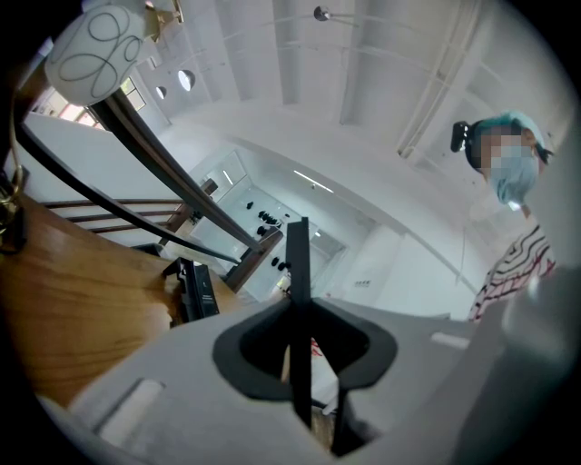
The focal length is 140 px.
Camera-to-handset at pixel x=195, y=291 range, in meters? Round it. Reply in plain English. Answer: The handset at pixel x=195, y=291 appears at a camera distance of 0.3 meters.
So how far away from us is pixel x=270, y=275 in this picture, in meters? Round it. Reply in plain English. Answer: The depth of pixel x=270, y=275 is 3.3 meters.
I want to know how far pixel x=339, y=163 is from the camera. (in meters) Round it. Reply in plain English. Answer: The z-distance from the camera to pixel x=339, y=163 is 1.8 meters.
